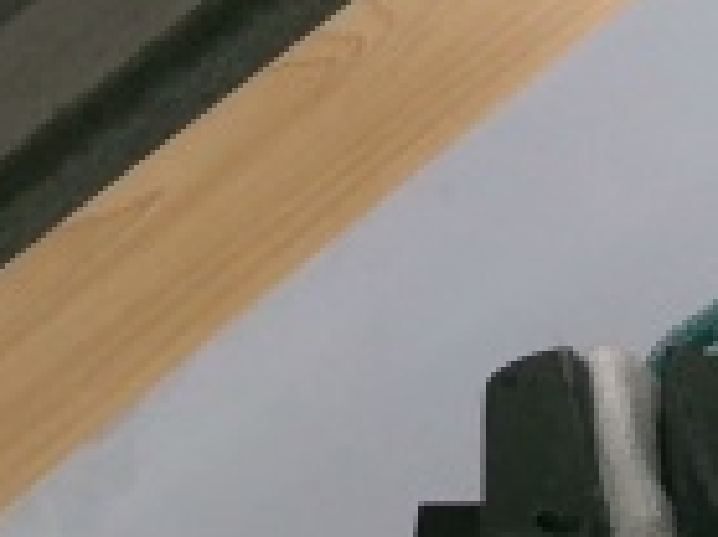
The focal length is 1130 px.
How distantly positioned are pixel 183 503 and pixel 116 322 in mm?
82

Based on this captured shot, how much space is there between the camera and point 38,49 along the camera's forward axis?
143.0 cm

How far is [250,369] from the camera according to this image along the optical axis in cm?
29.1

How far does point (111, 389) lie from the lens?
326mm

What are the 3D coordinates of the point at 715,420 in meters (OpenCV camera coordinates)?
(0.029, 0.012, 0.089)

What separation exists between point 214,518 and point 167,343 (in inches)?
2.91

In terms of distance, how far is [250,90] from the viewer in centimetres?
38.0

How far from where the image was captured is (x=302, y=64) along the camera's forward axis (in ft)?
1.25

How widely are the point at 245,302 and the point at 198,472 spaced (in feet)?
0.21

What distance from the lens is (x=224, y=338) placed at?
30.0 cm

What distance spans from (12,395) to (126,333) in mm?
37

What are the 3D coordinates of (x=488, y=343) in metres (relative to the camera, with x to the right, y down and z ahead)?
(0.032, 0.018, 0.272)

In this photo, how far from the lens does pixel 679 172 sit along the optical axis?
0.28 meters

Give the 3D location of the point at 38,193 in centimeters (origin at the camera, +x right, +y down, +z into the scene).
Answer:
(-35.9, -8.1, 135.5)

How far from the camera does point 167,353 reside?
1.073 feet

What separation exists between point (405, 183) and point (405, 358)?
0.06 meters

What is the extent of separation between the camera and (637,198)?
11.09 inches

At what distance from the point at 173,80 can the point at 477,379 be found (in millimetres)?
1178
